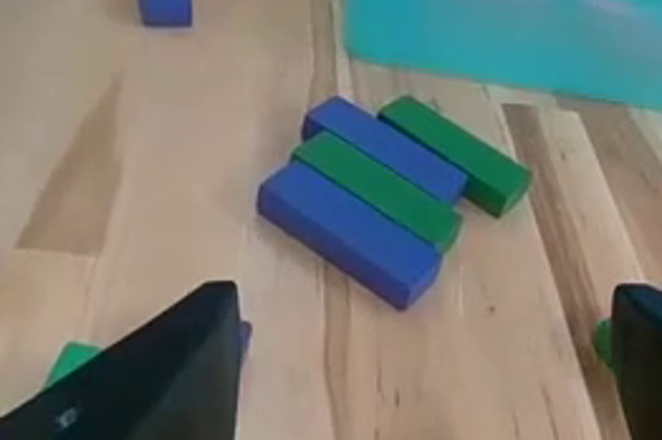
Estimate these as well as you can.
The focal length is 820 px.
Is the blue block near (367, 246) narrow enough for gripper fingers that max out at 1.1cm?
a: No
b: Yes
Answer: a
Please state how far the blue block near (367, 246) has to travel left/right, up/down and forward/back, in directions relative to the camera, to get to the green block near (496, 178).
a: 5.7cm left, 2.6cm down, 4.8cm forward
b: 5.7cm right, 2.6cm up, 4.8cm forward
c: 5.7cm right, 2.6cm down, 4.8cm forward
d: 5.7cm left, 2.6cm up, 4.8cm forward
Answer: b
